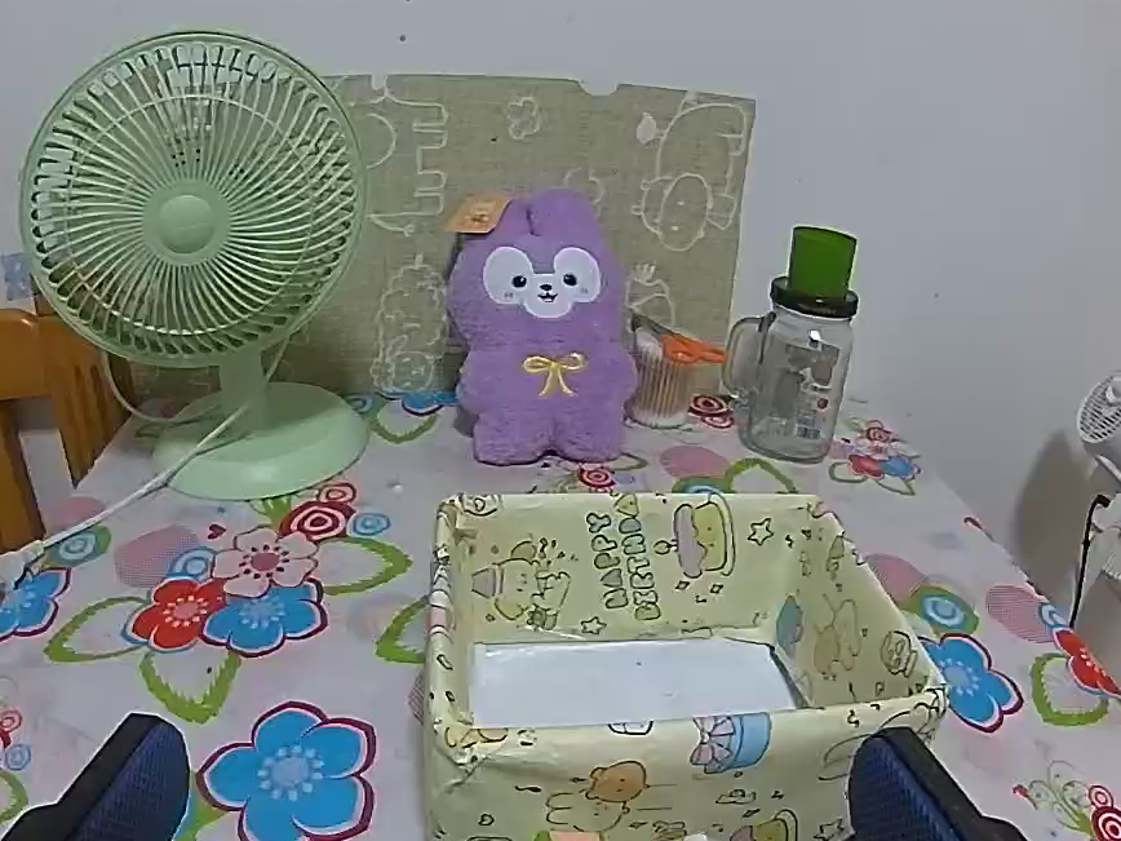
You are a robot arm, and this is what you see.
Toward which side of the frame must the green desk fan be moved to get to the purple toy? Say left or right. Right.
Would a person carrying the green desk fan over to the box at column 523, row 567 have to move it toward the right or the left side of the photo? Right.
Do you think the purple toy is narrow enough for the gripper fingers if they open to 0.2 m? Yes.
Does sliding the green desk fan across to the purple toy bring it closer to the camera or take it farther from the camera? Farther.
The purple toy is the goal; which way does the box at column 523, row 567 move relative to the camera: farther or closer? Farther.
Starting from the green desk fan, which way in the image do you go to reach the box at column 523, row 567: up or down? Down.
